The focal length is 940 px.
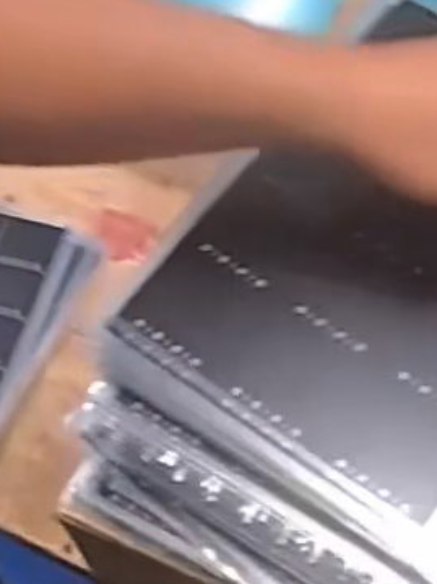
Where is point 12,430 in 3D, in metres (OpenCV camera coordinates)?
(-0.176, 0.118, 0.821)

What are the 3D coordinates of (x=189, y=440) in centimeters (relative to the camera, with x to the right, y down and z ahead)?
(-1.4, 7.1, 45.4)

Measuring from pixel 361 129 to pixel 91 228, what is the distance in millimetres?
567

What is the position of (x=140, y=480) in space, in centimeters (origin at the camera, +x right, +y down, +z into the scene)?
(-4.4, 10.7, 53.8)

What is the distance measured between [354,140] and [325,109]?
1.9 centimetres

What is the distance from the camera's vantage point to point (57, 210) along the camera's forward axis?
940 mm

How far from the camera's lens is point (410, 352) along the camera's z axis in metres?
0.445

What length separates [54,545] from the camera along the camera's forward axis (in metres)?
0.773

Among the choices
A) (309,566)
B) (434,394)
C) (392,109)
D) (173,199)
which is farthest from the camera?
(173,199)

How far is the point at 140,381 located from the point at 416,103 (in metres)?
0.186

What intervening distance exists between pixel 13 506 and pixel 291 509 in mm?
409

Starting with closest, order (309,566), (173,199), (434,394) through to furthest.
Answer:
1. (434,394)
2. (309,566)
3. (173,199)

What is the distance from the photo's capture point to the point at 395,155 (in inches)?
15.73

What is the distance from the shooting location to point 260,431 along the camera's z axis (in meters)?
0.433

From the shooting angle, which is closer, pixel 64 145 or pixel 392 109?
pixel 392 109

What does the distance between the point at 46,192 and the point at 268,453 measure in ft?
1.869

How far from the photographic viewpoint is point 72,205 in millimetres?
940

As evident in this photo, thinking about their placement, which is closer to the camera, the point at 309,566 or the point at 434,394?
the point at 434,394

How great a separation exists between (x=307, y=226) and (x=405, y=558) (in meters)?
0.170

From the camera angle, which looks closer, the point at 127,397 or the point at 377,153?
the point at 377,153

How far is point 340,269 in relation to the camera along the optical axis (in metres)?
0.478

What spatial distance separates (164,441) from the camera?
460mm

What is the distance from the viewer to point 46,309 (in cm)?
87.2
